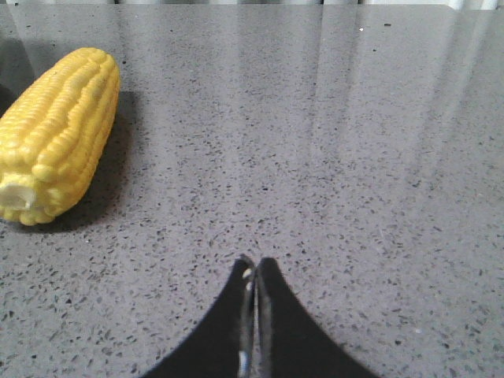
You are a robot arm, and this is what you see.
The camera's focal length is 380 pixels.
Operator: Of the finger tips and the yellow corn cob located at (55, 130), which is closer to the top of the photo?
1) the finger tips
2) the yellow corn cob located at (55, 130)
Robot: 2
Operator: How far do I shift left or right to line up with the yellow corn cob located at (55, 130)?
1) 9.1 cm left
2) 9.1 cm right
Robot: 1
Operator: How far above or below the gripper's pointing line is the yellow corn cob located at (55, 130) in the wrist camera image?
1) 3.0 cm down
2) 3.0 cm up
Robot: 2
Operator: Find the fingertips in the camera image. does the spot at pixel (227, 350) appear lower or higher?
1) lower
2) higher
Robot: 1
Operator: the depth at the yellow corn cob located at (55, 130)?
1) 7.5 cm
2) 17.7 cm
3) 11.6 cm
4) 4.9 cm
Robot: 2
